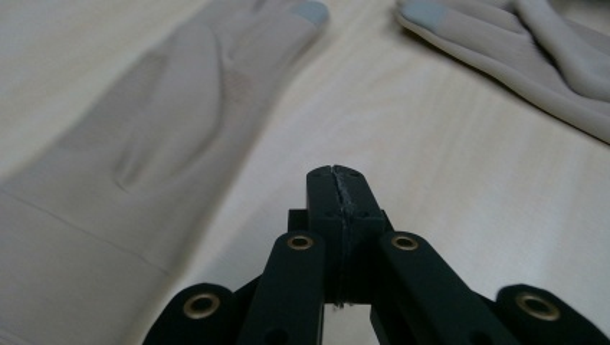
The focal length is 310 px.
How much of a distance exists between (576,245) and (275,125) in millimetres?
162

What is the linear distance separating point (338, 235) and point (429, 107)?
13.9cm

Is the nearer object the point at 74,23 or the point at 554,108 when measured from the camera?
the point at 554,108

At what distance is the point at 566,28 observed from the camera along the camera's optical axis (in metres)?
0.207

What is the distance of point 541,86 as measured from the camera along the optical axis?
0.187 metres

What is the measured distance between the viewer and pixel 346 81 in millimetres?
195

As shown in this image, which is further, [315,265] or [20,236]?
[20,236]

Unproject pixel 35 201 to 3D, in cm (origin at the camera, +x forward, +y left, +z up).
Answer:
(15.2, 13.2, -1.4)

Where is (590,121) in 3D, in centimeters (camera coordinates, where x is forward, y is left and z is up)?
(18.0, -16.6, 3.0)

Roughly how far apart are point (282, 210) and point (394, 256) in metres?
0.091

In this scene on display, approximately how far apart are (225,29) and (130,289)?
17.0 centimetres

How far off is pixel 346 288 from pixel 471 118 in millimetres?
150

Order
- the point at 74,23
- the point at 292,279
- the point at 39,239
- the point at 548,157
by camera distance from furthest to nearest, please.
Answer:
1. the point at 74,23
2. the point at 548,157
3. the point at 39,239
4. the point at 292,279

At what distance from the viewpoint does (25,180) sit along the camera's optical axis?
157 mm

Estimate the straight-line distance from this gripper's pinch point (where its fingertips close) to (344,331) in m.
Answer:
0.058

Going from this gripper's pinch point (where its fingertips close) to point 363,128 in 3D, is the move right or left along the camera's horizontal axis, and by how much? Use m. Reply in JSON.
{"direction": "right", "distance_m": 0.023}

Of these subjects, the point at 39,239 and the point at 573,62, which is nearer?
the point at 39,239

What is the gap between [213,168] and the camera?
0.163 m

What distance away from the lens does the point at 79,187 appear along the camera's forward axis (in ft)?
0.510

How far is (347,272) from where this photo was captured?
7.9cm

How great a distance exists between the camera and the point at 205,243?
0.145 meters

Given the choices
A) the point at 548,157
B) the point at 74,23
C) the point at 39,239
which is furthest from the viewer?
the point at 74,23

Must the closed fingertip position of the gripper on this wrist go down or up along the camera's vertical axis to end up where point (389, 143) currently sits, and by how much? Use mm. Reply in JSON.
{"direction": "up", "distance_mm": 24}

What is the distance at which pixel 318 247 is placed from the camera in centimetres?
7.0

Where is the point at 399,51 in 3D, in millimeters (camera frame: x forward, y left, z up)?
(210, -63, 82)

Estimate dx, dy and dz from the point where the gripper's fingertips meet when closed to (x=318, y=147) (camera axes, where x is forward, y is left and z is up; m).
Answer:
(0.058, 0.002, 0.021)

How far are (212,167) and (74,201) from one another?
6.8 cm
